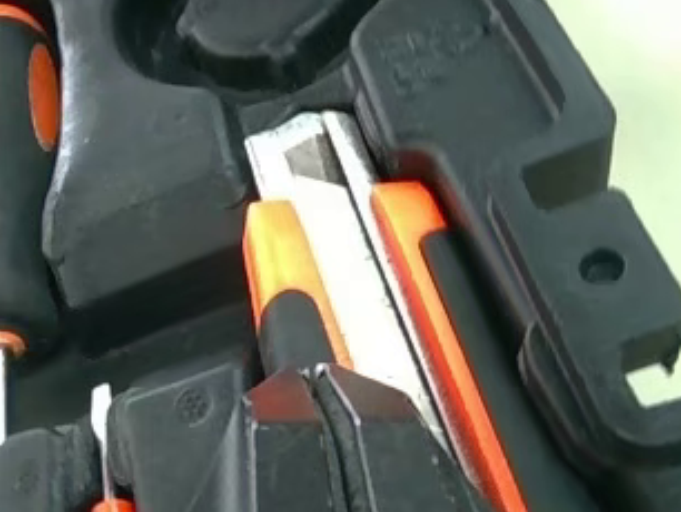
Which lies at the greater depth: the surface at (190,219) or the surface at (590,234)? surface at (190,219)
What's the spatial distance between the surface at (330,67) and the surface at (123,172)? Report lengths in inches. Leave out the unit. 1.6
How far are the surface at (590,234) and the surface at (461,94) from each other? Report lengths in inches. Leave out the unit. 1.3
Along the viewing direction, how far away is the surface at (330,67)? Report lengths in inches. Leave out the unit. 6.1
Does the surface at (448,94) lie beyond 10 inches of the camera? Reply YES or NO. NO
